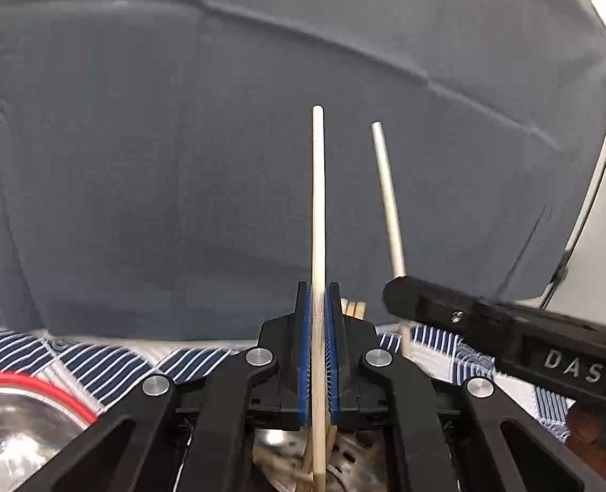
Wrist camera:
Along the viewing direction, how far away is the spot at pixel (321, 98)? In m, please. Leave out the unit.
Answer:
0.243
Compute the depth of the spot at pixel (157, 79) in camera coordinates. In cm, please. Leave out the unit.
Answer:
19.2
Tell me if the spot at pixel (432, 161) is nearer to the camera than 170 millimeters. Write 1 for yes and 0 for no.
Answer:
0
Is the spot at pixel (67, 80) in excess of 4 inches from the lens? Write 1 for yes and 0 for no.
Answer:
1
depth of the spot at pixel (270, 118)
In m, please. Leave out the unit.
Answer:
0.238
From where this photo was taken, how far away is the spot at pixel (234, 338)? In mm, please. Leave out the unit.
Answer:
348
